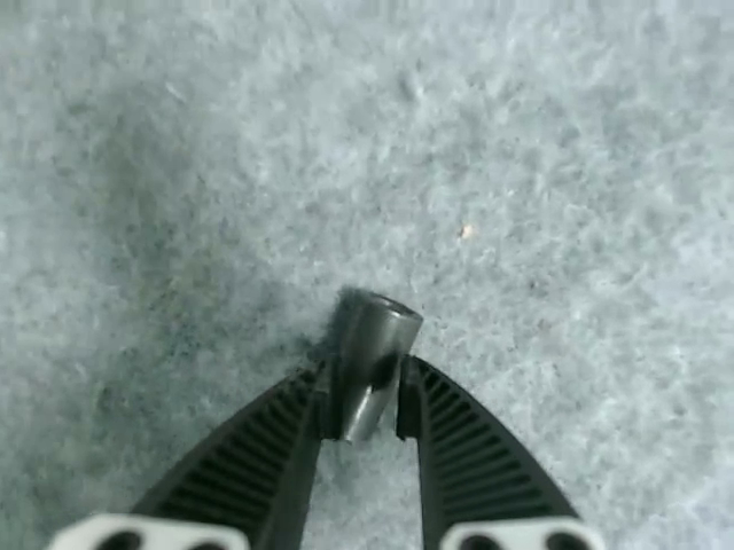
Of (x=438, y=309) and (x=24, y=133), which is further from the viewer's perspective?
(x=24, y=133)

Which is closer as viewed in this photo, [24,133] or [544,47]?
[544,47]

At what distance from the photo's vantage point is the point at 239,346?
14.3cm

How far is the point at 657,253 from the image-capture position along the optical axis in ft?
0.395

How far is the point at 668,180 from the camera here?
120 mm

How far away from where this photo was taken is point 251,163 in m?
0.144

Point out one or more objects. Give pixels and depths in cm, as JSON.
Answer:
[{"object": "dark metal sleeve", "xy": [373, 345], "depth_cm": 12.1}]

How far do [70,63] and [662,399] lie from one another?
0.189 meters

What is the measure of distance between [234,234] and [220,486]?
77 millimetres

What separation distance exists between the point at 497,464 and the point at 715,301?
0.068 meters

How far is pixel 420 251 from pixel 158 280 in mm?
76

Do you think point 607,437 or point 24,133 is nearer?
point 607,437

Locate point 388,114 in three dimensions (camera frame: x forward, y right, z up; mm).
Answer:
(135, 2, 42)

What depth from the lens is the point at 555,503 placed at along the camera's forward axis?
8.1 centimetres

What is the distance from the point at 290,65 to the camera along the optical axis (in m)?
0.142

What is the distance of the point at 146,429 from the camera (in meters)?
0.149

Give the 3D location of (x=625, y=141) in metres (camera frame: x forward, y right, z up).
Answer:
(0.123, 0.058, 0.032)

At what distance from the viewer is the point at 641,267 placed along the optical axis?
0.397 ft
